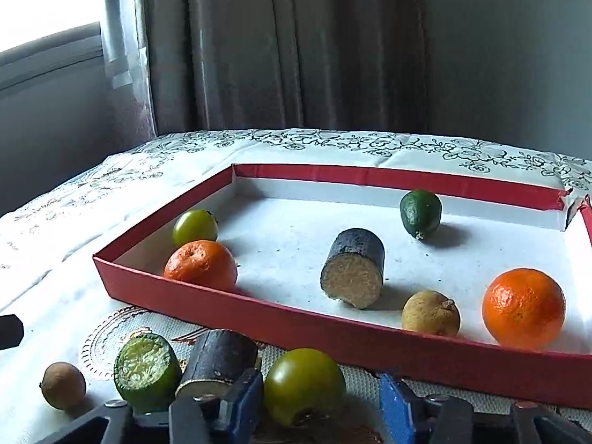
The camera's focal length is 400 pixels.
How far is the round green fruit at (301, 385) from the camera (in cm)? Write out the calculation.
Real span ≈ 2.8 cm
Opposite edges: (287, 352), (314, 415)
Apparent span = √((314 - 287)² + (415 - 352)²) = 69 px
Depth = focal length · real span / apparent span = 400 · 2.8 / 69 = 16.2 cm
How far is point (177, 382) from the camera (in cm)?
16.2
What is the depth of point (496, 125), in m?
1.015
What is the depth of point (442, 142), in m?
0.495
